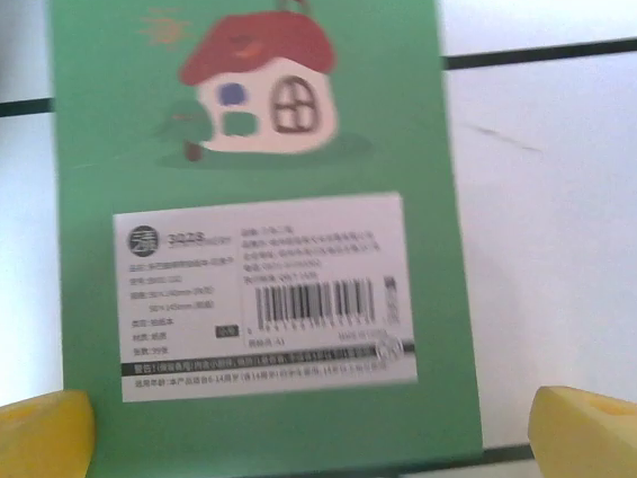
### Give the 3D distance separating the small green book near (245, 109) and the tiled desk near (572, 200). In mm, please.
86 mm

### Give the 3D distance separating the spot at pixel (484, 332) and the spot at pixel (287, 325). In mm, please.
50 mm

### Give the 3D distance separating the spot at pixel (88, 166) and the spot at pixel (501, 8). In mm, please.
114 mm

